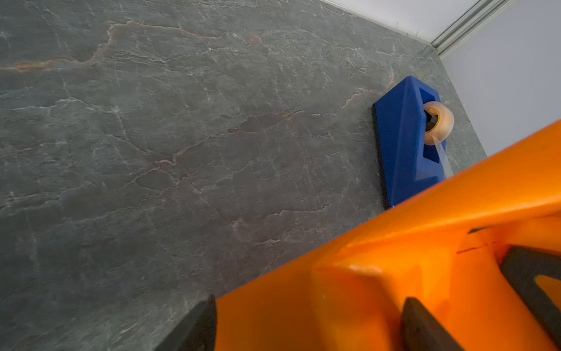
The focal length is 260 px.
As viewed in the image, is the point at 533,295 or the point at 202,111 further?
the point at 202,111

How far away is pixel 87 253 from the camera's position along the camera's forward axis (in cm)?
17.0

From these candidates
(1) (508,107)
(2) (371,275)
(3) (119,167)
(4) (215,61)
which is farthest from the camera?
(1) (508,107)

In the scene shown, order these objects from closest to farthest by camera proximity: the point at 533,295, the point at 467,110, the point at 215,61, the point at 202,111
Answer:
1. the point at 533,295
2. the point at 202,111
3. the point at 215,61
4. the point at 467,110

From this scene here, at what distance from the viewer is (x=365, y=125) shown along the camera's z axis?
34.2cm

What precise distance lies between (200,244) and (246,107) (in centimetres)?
12.9

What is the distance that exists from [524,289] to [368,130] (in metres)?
0.241

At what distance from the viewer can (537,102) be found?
1.555 ft

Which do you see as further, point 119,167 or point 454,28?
point 454,28

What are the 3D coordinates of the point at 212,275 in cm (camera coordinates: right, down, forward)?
(-4.8, 6.7, 19.6)

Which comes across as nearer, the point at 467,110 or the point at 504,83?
the point at 504,83

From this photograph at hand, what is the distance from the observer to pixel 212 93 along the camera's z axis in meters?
0.251

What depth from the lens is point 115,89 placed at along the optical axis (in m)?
0.212

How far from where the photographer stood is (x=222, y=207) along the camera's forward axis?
0.217 meters

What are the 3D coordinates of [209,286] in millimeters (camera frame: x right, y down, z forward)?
(-49, 73, 193)

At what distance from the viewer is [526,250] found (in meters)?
0.126

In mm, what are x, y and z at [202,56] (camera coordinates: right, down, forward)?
(-75, -109, 260)

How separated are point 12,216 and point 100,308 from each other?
0.069 metres

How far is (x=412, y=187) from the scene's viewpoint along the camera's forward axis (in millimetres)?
276

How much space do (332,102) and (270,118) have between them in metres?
0.100

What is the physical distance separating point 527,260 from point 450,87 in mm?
517

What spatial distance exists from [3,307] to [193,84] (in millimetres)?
181

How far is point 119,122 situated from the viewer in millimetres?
205
